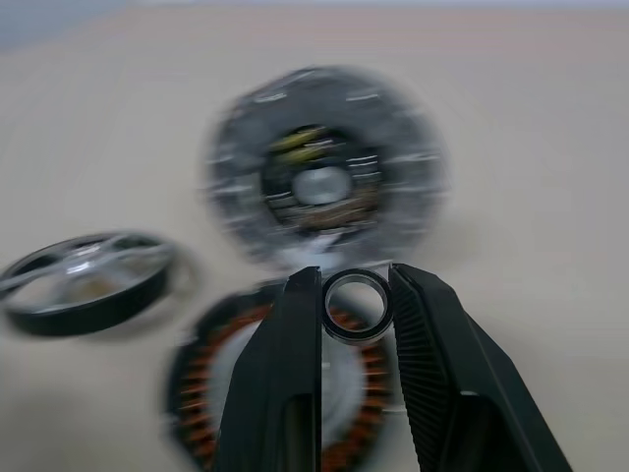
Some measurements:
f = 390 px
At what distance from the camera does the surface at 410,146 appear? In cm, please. The surface at 410,146 sits about 15 centimeters away.
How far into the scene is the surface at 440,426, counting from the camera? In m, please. Maybe 0.06 meters.
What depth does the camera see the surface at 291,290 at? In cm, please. Looks like 8 centimeters.
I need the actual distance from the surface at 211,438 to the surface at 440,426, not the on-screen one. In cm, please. Just about 10 centimeters.
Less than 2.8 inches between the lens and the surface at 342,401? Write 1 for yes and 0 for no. 0
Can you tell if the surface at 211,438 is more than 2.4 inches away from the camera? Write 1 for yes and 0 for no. 1
